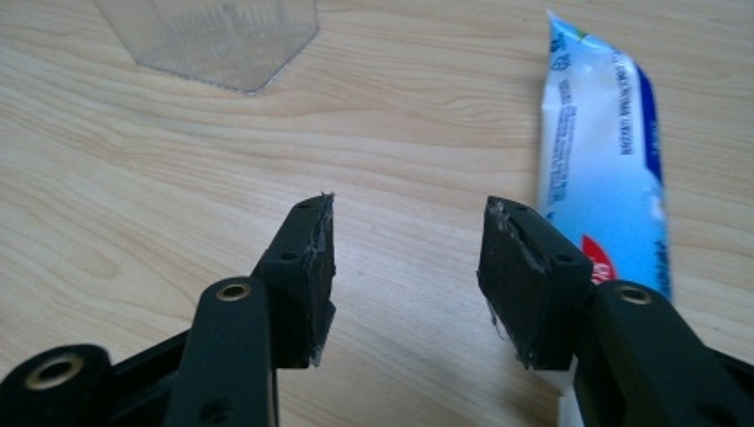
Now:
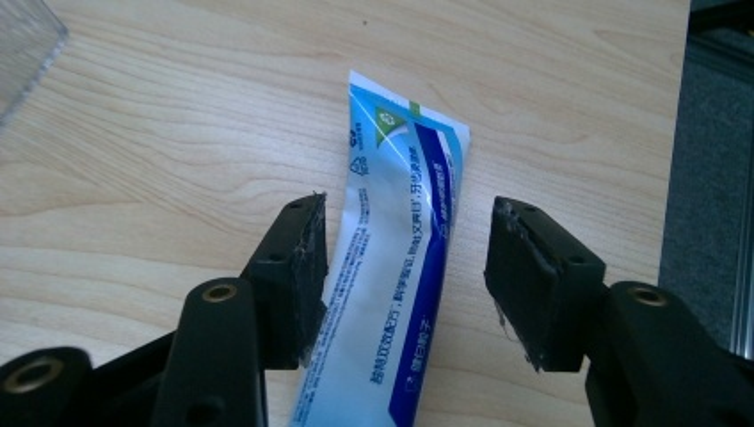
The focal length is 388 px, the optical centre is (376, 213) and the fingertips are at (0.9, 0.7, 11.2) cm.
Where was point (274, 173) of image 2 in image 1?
[477, 94]
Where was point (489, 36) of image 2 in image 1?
[623, 25]
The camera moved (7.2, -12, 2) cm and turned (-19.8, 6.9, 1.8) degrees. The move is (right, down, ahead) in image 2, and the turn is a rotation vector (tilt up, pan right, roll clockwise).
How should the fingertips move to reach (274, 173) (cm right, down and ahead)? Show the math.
Match in image 1: (477, 94)
Lens distortion: small
With the camera's turn undone = (477, 94) rotated by (19.8, -6.9, -1.8) degrees = (436, -75)
Parallax in y = -75 - 173 = -248 px
Pixels from centre = -75 - 213 = -288 px
Depth = (focal length * move down - pixels from centre * move ahead) / parallax = (388 * (-12) - (-288) * 2) / (-248) = (-4656 - (-576)) / (-248) = -4080 / (-248) = 16.5 cm
Right of the camera = (x - centre x) * depth / focal length = (274 - 376) * 16.5 / 388 = -4.3 cm
Down from the camera = (y - centre y) * depth / focal length = (173 - 213) * 16.5 / 388 = -1.7 cm
Offset = (right, down, depth) - fingertips = (-4.3, -1.7, 16.5) - (0.9, 0.7, 11.2) = (-5.2, -2.4, 5.3) cm
Between the fingers? no
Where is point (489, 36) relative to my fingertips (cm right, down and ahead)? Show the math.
Match in image 1: (623, 25)
Lens distortion: small
With the camera's turn undone = (623, 25) rotated by (19.8, -6.9, -1.8) degrees = (608, -167)
Parallax in y = -167 - 36 = -203 px
Pixels from centre = -167 - 213 = -380 px
Depth = (focal length * move down - pixels from centre * move ahead) / parallax = (388 * (-12) - (-380) * 2) / (-203) = (-4656 - (-760)) / (-203) = -3896 / (-203) = 19.2 cm
Right of the camera = (x - centre x) * depth / focal length = (489 - 376) * 19.2 / 388 = 5.6 cm
Down from the camera = (y - centre y) * depth / focal length = (36 - 213) * 19.2 / 388 = -8.8 cm
Offset = (right, down, depth) - fingertips = (5.6, -8.8, 19.2) - (0.9, 0.7, 11.2) = (4.7, -9.5, 8.0) cm
Between the fingers? no
